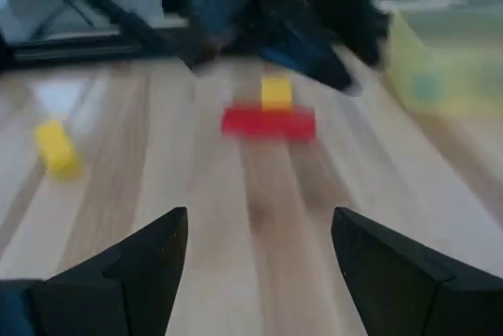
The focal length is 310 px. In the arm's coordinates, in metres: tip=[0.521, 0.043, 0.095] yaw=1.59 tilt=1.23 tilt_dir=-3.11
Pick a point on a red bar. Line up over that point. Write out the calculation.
Red bar: pixel (269, 122)
Where the gripper would land: (261, 333)
Gap right in the picture ≈ 0.020 m
Gap up in the picture ≈ 0.182 m
Picture right, in the arm's axes = (cos(yaw), sin(yaw)) = (cos(1.59), sin(1.59)) = (-0.019, 1.000)
Picture up, in the arm's axes = (-sin(yaw), cos(yaw)) = (-1.000, -0.019)
Move = gap right * picture right + gap up * picture up = 0.020 * (-0.019, 1.000) + 0.182 * (-1.000, -0.019) = (-0.182, 0.017) m
New position = tip + move = (0.521, 0.043) + (-0.182, 0.017) = (0.339, 0.060) m
Distance to move = sqrt((-0.182)^2 + 0.017^2) = 0.183 m
Lined up before the move (within 0.02 m)? 0.183 >= 0.02, so no
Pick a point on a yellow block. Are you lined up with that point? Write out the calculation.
Yellow block: pixel (276, 91)
Where the gripper would land: (261, 333)
Gap right in the picture ≈ 0.030 m
Gap up in the picture ≈ 0.214 m
Picture right, in the arm's axes = (cos(yaw), sin(yaw)) = (cos(1.59), sin(1.59)) = (-0.019, 1.000)
Picture up, in the arm's axes = (-sin(yaw), cos(yaw)) = (-1.000, -0.019)
Move = gap right * picture right + gap up * picture up = 0.030 * (-0.019, 1.000) + 0.214 * (-1.000, -0.019) = (-0.215, 0.026) m
New position = tip + move = (0.521, 0.043) + (-0.215, 0.026) = (0.306, 0.069) m
Distance to move = sqrt((-0.215)^2 + 0.026^2) = 0.217 m
Lined up (within 0.02 m)? 0.217 >= 0.02, so no
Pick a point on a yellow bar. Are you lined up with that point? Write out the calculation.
Yellow bar: pixel (57, 147)
Where the gripper would land: (261, 333)
Gap right in the picture ≈ -0.176 m
Gap up in the picture ≈ 0.155 m
Picture right, in the arm's axes = (cos(yaw), sin(yaw)) = (cos(1.59), sin(1.59)) = (-0.019, 1.000)
Picture up, in the arm's axes = (-sin(yaw), cos(yaw)) = (-1.000, -0.019)
Move = gap right * picture right + gap up * picture up = -0.176 * (-0.019, 1.000) + 0.155 * (-1.000, -0.019) = (-0.152, -0.179) m
New position = tip + move = (0.521, 0.043) + (-0.152, -0.179) = (0.369, -0.136) m
Distance to move = sqrt((-0.152)^2 + (-0.179)^2) = 0.235 m
Lined up (within 0.02 m)? 0.235 >= 0.02, so no
